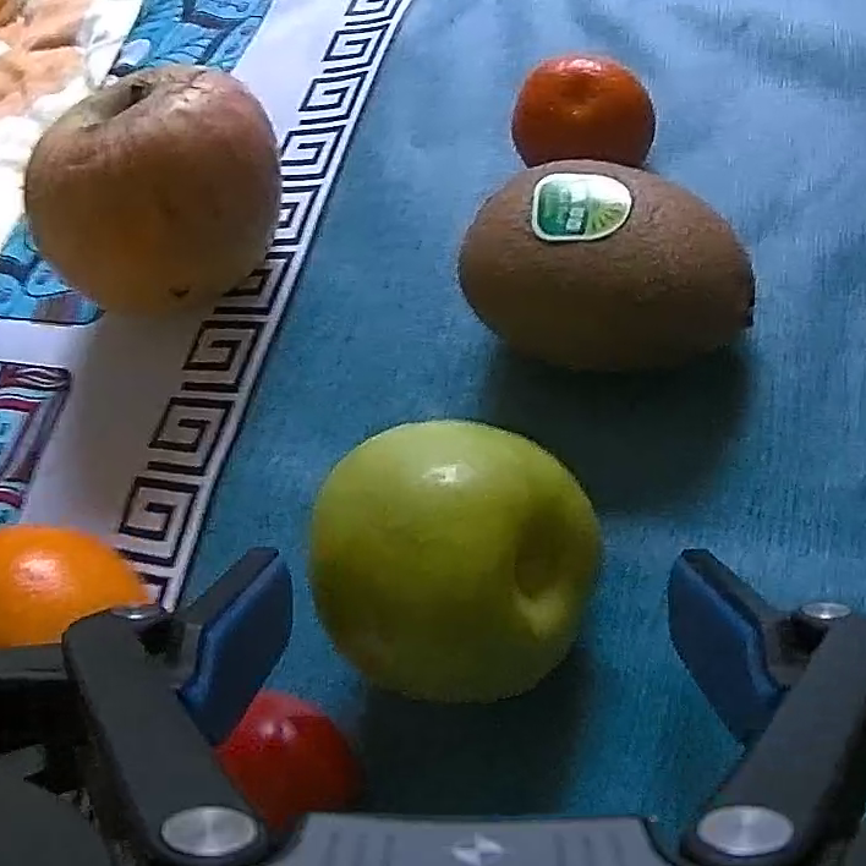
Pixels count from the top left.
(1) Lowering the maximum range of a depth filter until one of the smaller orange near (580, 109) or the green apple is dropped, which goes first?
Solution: the smaller orange
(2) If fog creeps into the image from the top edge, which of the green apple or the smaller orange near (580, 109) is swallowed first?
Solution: the smaller orange
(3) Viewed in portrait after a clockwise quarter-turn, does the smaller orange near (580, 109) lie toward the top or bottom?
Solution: bottom
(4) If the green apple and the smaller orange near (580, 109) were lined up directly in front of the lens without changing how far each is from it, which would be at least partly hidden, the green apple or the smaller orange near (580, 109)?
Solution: the smaller orange
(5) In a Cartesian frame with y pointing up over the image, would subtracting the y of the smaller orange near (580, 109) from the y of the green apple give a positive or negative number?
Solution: negative
